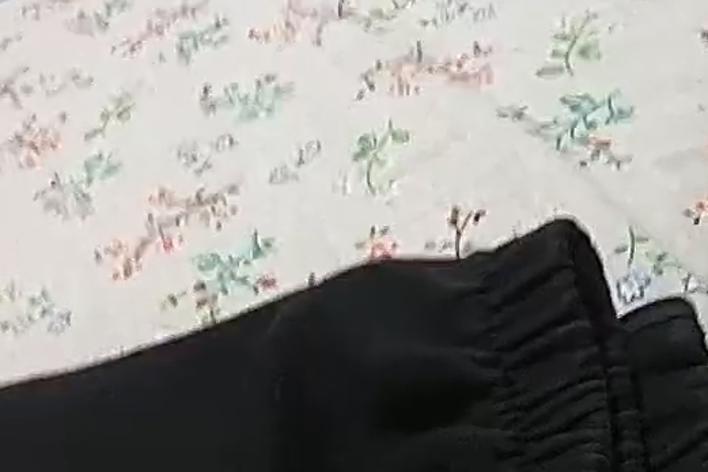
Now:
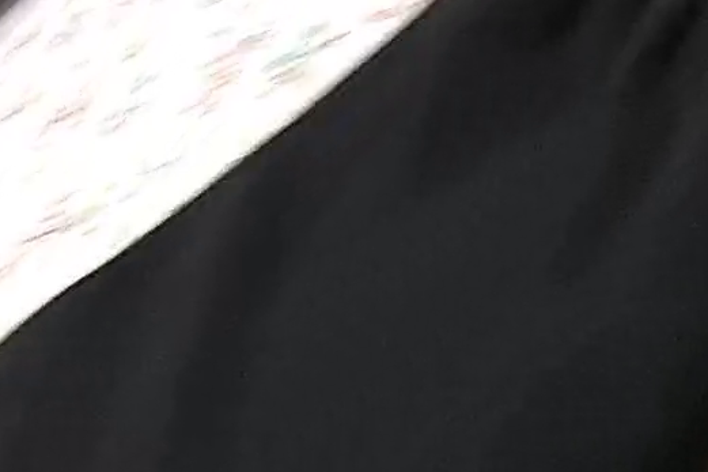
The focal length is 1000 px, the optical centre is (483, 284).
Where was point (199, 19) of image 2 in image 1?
[188, 118]
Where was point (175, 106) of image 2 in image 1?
[107, 229]
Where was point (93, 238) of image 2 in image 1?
out of view
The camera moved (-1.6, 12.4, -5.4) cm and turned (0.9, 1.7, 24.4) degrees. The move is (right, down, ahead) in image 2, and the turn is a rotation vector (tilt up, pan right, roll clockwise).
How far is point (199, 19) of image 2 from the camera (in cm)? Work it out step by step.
In image 1: (188, 118)
Lens distortion: too large to triangulate
Estimated depth ≈ 45.8 cm
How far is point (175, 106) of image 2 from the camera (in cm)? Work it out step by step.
In image 1: (107, 229)
Lens distortion: too large to triangulate
Estimated depth ≈ 41.1 cm
